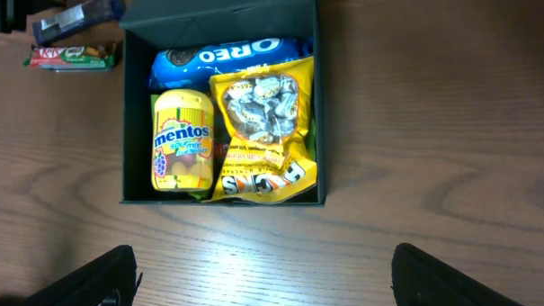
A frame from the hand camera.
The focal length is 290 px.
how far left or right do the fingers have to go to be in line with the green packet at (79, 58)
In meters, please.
Left 0.237 m

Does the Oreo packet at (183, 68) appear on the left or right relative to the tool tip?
Left

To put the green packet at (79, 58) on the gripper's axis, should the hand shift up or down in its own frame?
Up

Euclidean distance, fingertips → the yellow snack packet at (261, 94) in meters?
0.210 m

